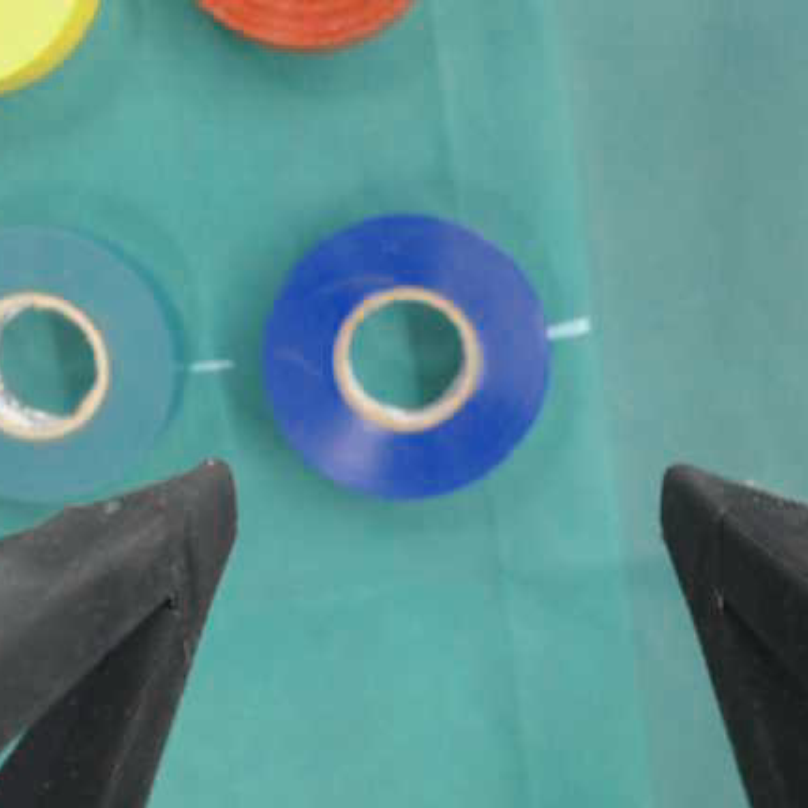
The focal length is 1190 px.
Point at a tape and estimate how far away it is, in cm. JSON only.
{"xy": [375, 448], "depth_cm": 31.9}
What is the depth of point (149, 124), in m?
0.321
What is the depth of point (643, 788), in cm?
35.9
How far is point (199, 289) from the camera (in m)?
0.329
